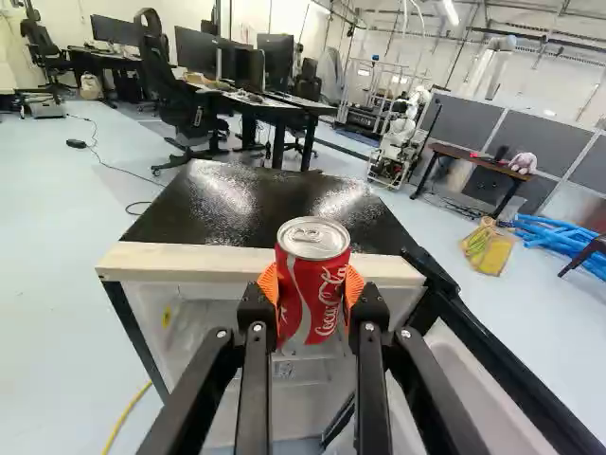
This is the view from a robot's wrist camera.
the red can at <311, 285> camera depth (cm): 17.9
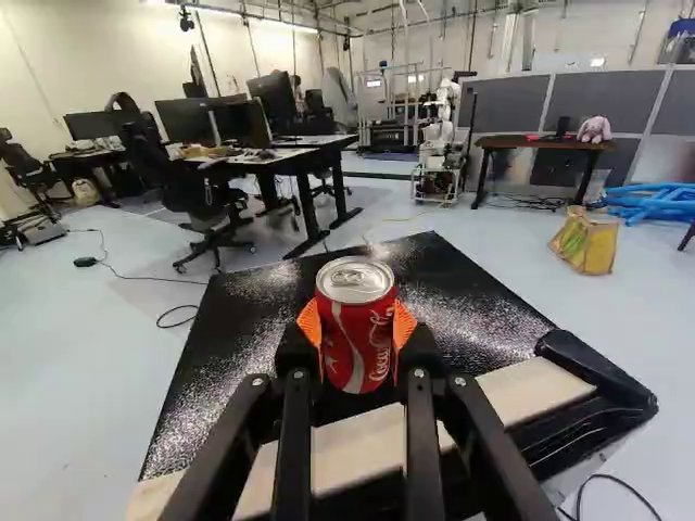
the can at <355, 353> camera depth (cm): 18.8
